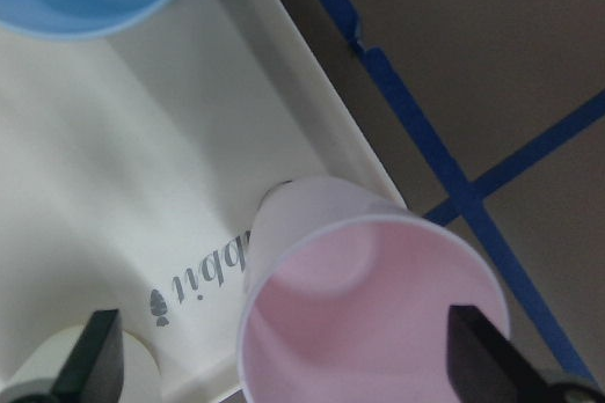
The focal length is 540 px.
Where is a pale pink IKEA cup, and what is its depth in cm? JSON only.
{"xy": [356, 280], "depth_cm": 23.2}
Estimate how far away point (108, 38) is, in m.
0.21
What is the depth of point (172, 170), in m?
0.22
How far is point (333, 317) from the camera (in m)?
0.22
